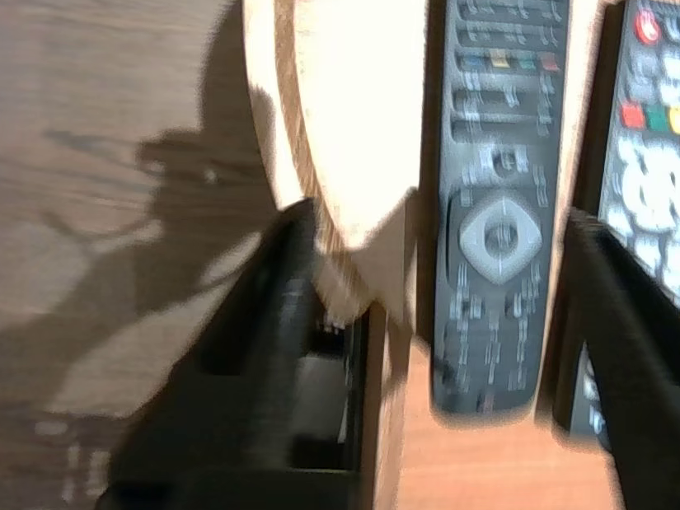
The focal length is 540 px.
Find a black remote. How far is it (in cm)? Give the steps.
Location: (499, 16)
Edge pixels: (436, 169), (557, 177)
Size in pixels = √((557 - 436)² + (177 - 169)²) = 121 px
Real size ≈ 4.4 cm
Depth = focal length × real size / size in pixels = 540 × 4.4 / 121 = 19.6 cm
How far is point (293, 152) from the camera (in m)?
0.190
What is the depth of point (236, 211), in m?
0.803
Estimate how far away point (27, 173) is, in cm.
74.4
